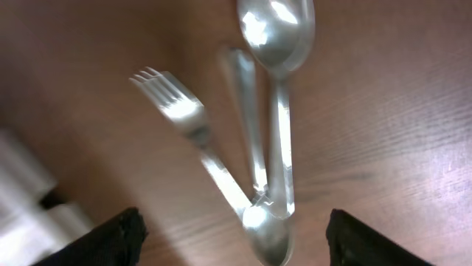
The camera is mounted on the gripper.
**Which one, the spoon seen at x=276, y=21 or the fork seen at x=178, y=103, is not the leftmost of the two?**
The spoon.

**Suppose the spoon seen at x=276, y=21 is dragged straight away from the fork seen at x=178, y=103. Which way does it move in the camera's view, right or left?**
Right.

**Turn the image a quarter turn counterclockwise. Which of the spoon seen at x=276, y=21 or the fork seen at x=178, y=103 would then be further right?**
The fork.

